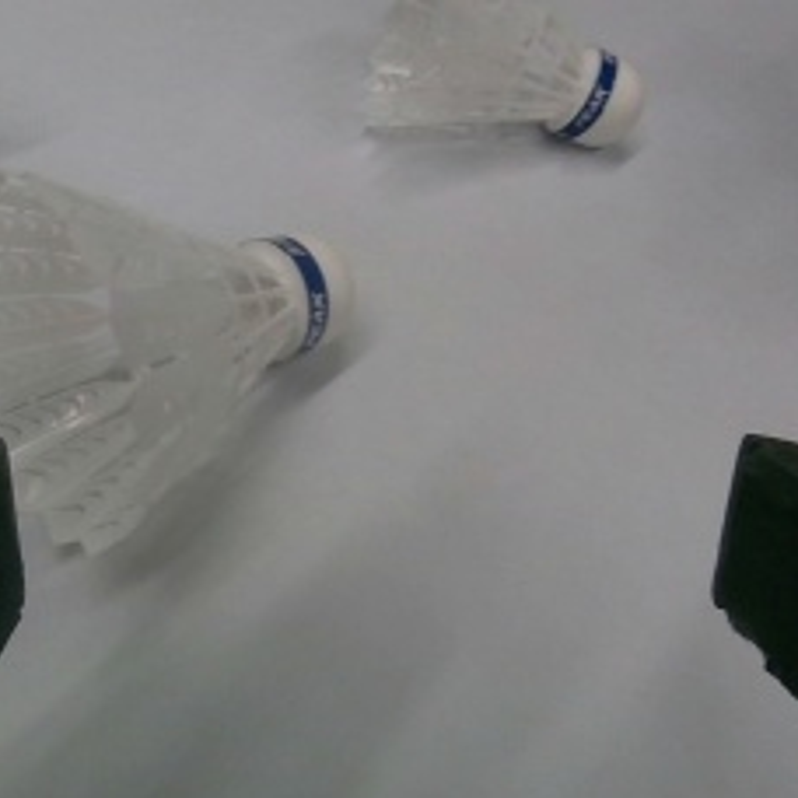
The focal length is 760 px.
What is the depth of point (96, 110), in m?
0.222
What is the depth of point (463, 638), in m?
0.142
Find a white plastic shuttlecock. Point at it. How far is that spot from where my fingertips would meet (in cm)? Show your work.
Where the fingertips would meet: at (356, 470), depth: about 11.4 cm
White plastic shuttlecock: at (477, 61), depth: about 20.8 cm
Forward = object depth - fingertip depth = 20.8 - 11.4 = 9.4 cm
Right of the fingertips: about 4.2 cm
Down from the fingertips: about -10.6 cm
Straight-line distance = sqrt(forward^2 + right^2 + down^2) = sqrt(9.4^2 + 4.2^2 + (-10.6)^2) = 14.8 cm
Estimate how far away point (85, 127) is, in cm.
21.7
